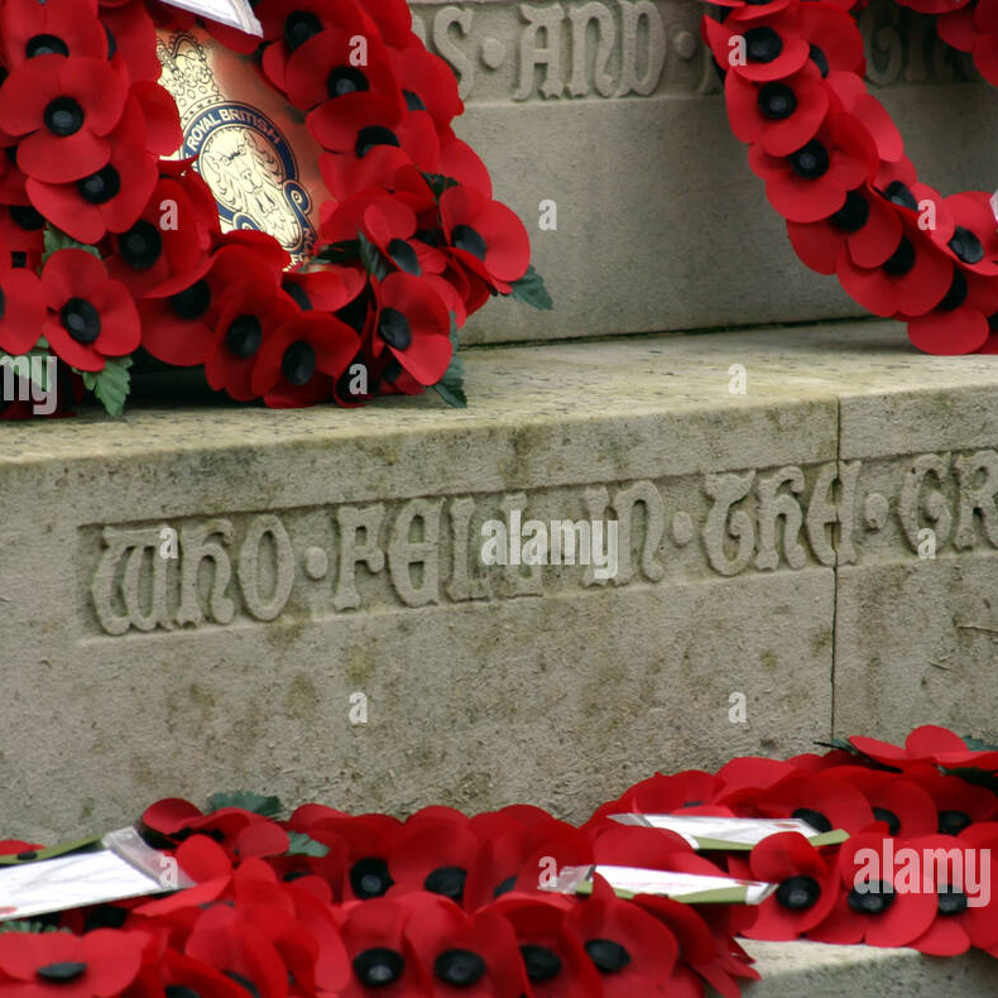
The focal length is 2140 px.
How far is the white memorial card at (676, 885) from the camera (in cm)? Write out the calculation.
Opposite edges: (554, 876), (769, 895)
Real size ≈ 28.7 cm
Size in the image = √((769 - 554)² + (895 - 876)²) = 216 px
Distance from the camera = focal length · real size / size in the image = 2140 · 28.7 / 216 = 284.3 cm
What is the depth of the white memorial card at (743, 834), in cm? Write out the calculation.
Opposite edges: (621, 824), (846, 831)
Real size ≈ 32.6 cm
Size in the image = √((846 - 621)² + (831 - 824)²) = 225 px
Distance from the camera = focal length · real size / size in the image = 2140 · 32.6 / 225 = 310.1 cm
